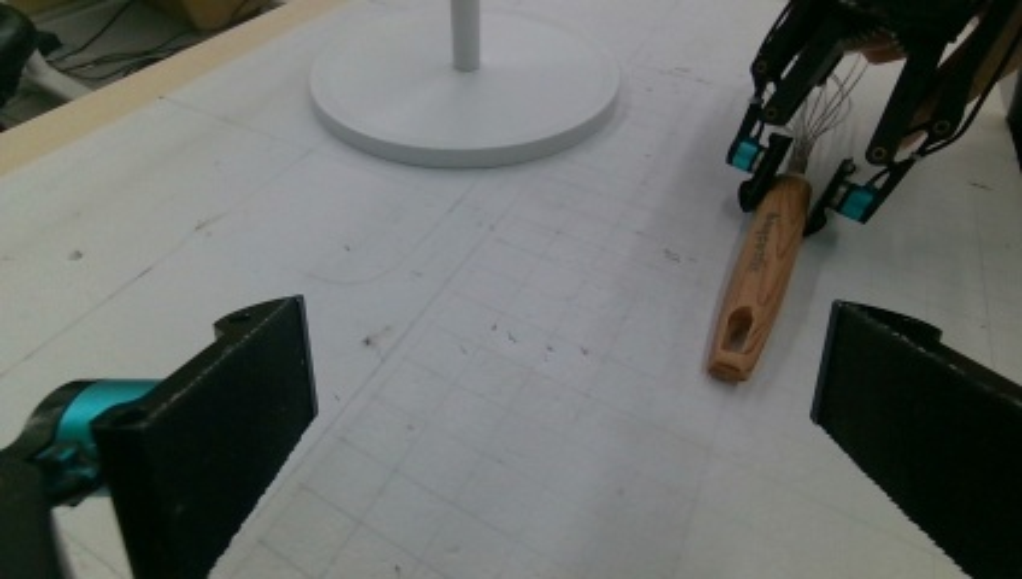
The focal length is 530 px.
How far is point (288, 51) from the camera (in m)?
0.39
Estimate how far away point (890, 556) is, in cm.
16.6
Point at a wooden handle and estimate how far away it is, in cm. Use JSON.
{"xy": [760, 273], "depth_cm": 22.1}
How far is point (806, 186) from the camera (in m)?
0.26
